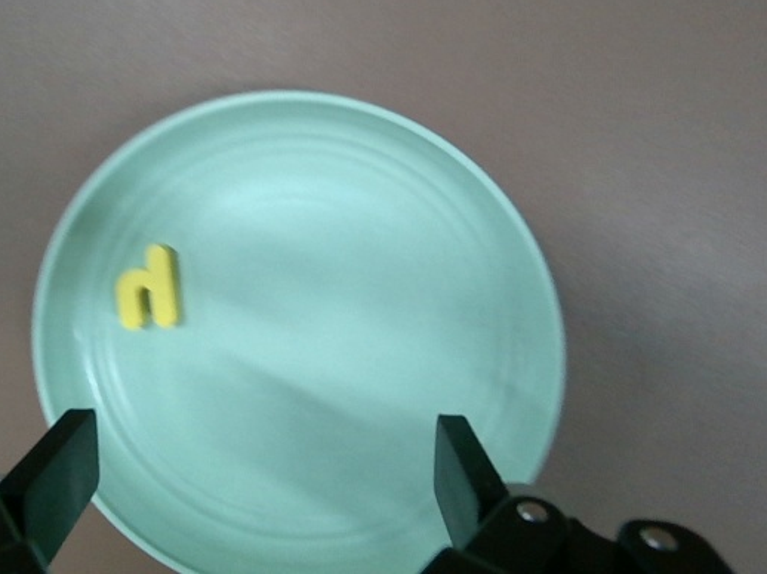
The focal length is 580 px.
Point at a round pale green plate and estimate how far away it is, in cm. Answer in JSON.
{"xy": [479, 308], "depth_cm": 22.3}
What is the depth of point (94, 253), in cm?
22.9
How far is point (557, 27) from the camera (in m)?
0.21
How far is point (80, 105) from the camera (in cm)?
23.6
